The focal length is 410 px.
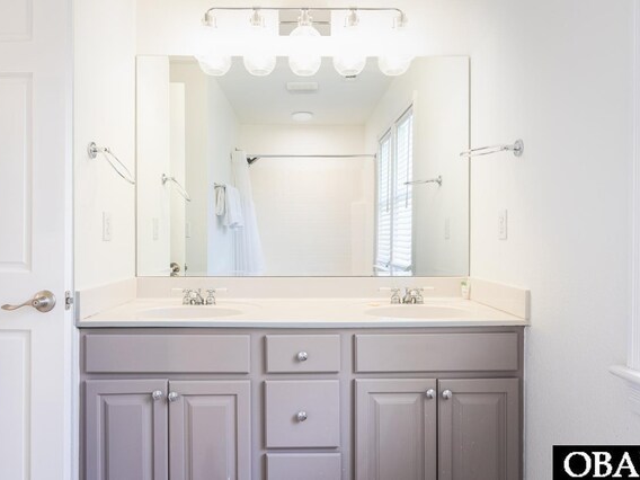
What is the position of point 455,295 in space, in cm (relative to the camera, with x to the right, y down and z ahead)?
(65, 27, 200)

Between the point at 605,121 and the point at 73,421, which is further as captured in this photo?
the point at 73,421

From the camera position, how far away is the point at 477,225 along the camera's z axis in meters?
1.94

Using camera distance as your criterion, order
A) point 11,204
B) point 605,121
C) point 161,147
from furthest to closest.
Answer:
1. point 161,147
2. point 11,204
3. point 605,121

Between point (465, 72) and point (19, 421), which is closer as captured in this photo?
point (19, 421)

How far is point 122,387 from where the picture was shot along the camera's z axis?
1.43 metres

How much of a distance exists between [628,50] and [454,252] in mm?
1110

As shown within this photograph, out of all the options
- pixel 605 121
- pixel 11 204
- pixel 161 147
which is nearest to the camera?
pixel 605 121

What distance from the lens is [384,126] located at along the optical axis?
1989mm

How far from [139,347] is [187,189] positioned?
0.82 metres

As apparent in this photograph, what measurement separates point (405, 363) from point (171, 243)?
122 cm

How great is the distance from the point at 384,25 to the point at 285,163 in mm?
837

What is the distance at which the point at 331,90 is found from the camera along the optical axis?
2003 mm

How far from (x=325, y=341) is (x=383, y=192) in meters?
0.85

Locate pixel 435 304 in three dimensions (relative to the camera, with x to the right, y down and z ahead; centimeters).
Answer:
(52, 29, 187)

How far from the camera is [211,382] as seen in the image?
1439 mm

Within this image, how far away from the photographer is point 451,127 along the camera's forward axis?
2.01m

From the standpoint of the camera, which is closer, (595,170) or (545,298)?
(595,170)

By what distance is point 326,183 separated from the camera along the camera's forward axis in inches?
79.0

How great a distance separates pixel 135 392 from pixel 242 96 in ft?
4.51

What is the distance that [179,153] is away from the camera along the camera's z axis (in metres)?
1.98

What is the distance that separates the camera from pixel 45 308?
1315 mm

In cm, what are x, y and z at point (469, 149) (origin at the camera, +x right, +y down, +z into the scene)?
(71, -43, 200)
